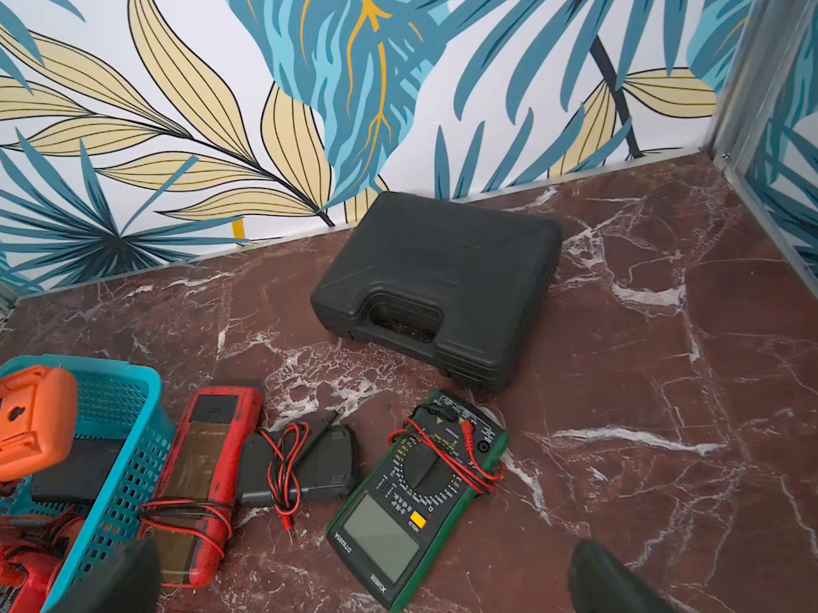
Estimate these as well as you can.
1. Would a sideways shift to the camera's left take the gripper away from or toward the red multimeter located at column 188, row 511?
toward
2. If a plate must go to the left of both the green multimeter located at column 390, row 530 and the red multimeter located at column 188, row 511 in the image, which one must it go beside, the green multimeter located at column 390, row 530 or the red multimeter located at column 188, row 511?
the red multimeter
